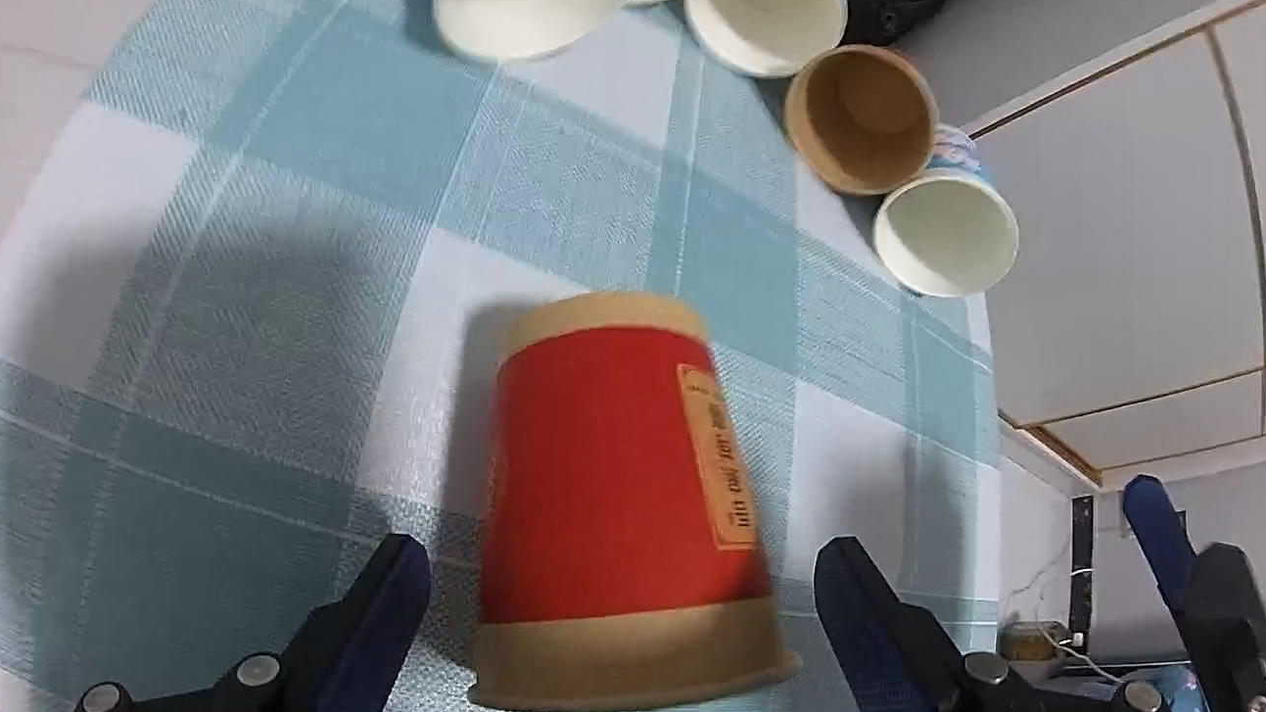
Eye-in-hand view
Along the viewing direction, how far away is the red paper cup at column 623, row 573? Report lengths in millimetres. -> roughly 103 mm
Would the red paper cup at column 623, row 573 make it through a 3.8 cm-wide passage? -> no
